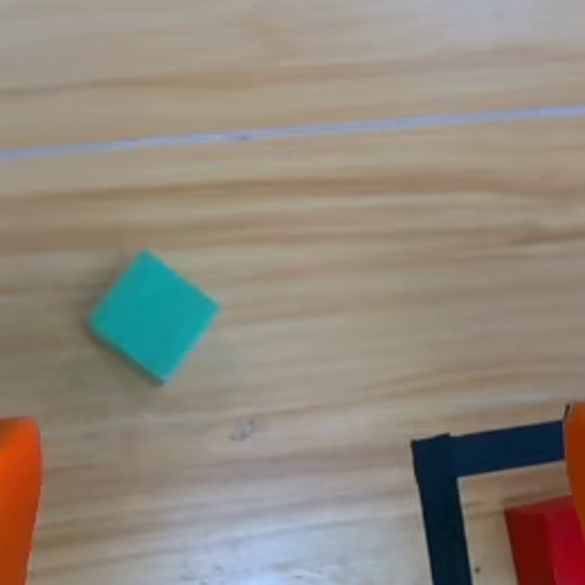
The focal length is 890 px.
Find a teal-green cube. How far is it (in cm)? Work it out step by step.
Pixel: (154, 313)
Edge pixels: (112, 285), (191, 345)
Size in pixels = √((191 - 112)² + (345 - 285)²) = 99 px
Actual size ≈ 4.1 cm
Distance = focal length · actual size / size in pixels = 890 · 4.1 / 99 = 36.9 cm
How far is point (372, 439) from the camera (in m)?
0.419
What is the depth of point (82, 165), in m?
0.409
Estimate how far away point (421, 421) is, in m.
0.424
